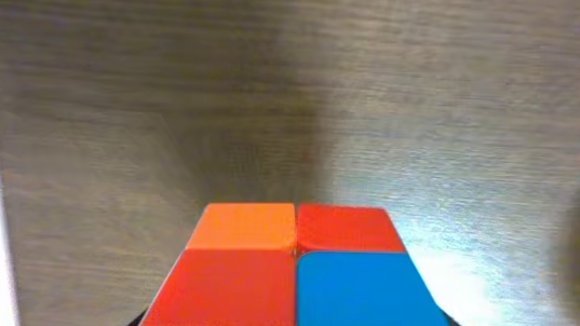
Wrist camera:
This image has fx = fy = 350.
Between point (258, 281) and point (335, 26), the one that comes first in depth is point (258, 281).
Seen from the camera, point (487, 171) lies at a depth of 5.1 in.
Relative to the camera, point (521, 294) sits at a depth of 5.5 in.
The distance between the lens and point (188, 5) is 4.6 in.
